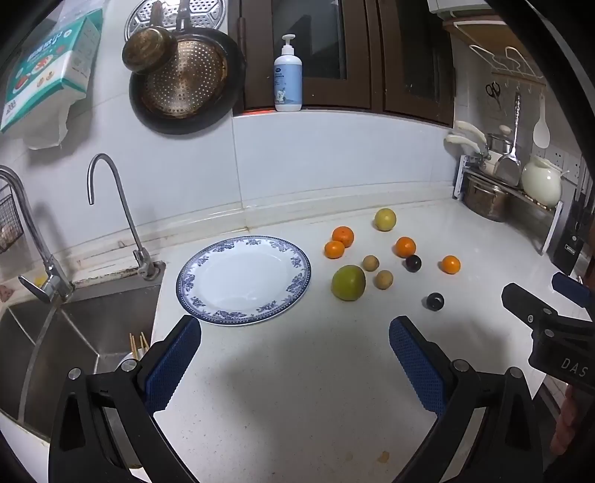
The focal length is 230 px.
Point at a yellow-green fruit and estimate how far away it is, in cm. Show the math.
Position in the image: (348, 285)
Edge pixels: (345, 300), (351, 265)
Span in pixels = √((351 − 345)² + (300 − 265)²) = 36 px
True span ≈ 4.9 cm
Distance = focal length × true span ÷ span in pixels = 230 × 4.9 ÷ 36 = 31.3 cm
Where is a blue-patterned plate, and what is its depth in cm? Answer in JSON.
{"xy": [242, 281], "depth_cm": 35.3}
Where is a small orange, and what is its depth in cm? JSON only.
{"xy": [405, 247], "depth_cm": 37.7}
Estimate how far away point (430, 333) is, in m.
0.250
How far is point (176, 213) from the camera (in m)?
0.446
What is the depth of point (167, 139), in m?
0.357
